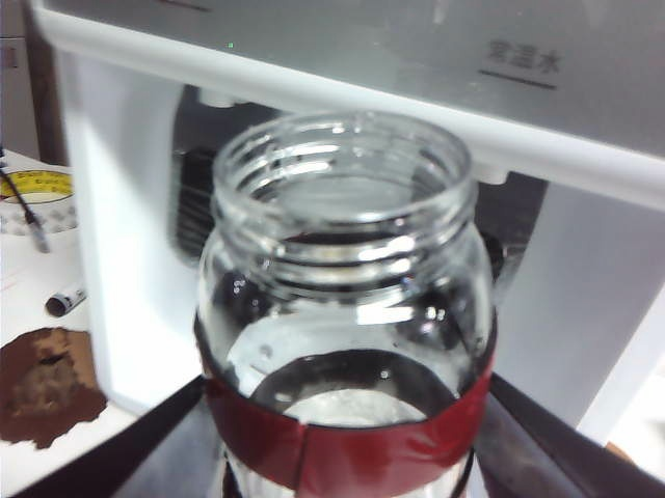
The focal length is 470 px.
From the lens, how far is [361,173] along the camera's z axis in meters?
0.104

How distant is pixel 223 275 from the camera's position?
0.087 meters

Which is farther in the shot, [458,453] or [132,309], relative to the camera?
[132,309]

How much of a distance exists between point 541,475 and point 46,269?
46.0 centimetres

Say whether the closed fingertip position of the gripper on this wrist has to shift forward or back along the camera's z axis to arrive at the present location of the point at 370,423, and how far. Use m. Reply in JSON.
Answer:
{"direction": "back", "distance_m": 0.020}

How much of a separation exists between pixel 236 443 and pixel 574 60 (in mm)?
124

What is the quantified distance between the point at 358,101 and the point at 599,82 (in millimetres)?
65

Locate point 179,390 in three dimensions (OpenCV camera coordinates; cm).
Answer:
(-3.2, 2.9, 9.7)

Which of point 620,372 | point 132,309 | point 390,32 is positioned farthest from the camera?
point 132,309

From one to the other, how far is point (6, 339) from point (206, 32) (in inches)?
11.97

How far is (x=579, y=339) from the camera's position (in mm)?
180

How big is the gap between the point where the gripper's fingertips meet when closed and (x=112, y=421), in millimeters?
252

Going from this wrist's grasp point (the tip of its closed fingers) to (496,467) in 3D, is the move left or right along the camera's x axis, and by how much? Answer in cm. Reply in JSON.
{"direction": "right", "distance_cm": 3.6}

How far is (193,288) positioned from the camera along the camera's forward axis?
299mm

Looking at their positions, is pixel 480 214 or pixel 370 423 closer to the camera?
pixel 370 423

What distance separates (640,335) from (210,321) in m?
0.142

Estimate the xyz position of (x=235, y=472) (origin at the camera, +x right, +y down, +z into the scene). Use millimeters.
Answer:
(-19, 42, 89)

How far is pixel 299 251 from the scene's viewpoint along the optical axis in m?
0.078

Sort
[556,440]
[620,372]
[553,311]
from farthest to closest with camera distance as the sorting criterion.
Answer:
[553,311] > [620,372] > [556,440]

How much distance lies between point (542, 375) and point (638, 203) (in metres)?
0.092

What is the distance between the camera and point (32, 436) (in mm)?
280

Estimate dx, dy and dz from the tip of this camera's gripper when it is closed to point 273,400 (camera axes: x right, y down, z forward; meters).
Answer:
(-0.002, -0.012, -0.019)

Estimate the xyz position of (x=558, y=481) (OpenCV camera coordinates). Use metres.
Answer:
(0.031, 0.033, 0.068)

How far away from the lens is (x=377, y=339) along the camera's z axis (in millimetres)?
80

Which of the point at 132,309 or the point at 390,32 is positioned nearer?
the point at 390,32

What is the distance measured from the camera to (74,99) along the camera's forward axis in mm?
201

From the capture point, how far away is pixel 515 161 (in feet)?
0.455
